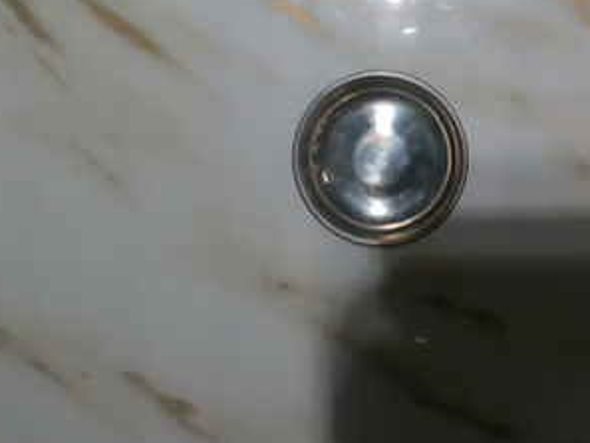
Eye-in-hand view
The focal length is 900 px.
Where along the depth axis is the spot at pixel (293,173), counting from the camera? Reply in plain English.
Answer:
From the viewpoint of this photo, the spot at pixel (293,173) is 41.2 centimetres away.
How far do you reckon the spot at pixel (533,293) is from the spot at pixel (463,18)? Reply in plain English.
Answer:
Measured point to point, the spot at pixel (533,293) and the spot at pixel (463,18) are 13.1 centimetres apart.
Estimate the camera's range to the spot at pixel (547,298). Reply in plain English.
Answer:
The spot at pixel (547,298) is at a depth of 41.5 centimetres.
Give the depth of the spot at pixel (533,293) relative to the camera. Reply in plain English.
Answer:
Relative to the camera, the spot at pixel (533,293) sits at a depth of 41.5 centimetres.
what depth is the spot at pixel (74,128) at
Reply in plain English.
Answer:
In this image, the depth of the spot at pixel (74,128) is roughly 42.7 centimetres.
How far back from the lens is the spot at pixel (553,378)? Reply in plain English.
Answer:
Looking through the camera, the spot at pixel (553,378) is about 42.1 centimetres away.
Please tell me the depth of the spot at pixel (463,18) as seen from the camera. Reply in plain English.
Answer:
From where the picture was taken, the spot at pixel (463,18) is about 39.8 centimetres away.
